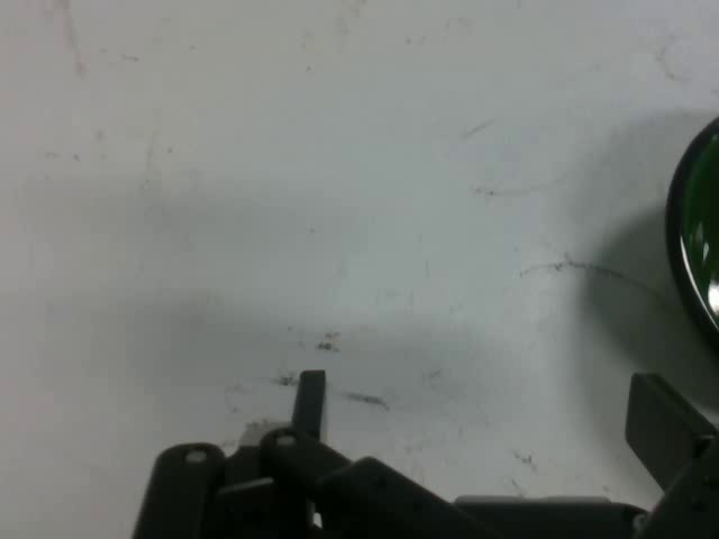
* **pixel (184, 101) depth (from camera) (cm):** 31.6
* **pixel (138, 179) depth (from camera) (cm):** 30.0
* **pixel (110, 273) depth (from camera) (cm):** 28.3
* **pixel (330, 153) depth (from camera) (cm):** 30.7
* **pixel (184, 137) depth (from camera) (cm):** 30.8
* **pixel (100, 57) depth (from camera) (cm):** 32.4
